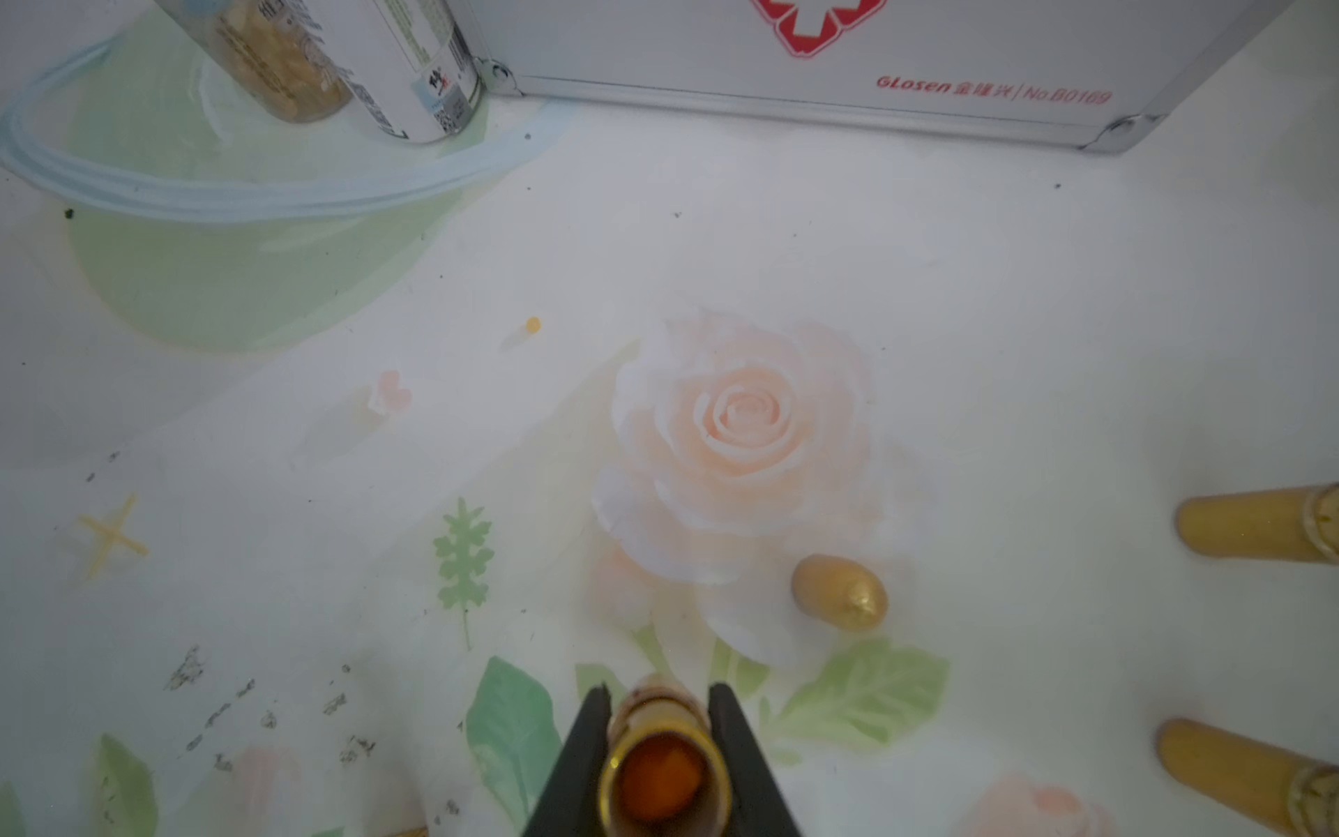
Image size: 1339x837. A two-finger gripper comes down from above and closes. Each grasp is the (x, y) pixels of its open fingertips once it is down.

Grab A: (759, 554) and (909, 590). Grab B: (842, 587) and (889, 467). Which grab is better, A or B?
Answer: A

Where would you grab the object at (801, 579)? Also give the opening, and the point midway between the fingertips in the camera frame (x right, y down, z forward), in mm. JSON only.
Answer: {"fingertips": [[805, 652], [845, 524]], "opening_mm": 39, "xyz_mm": [54, 44, 149]}

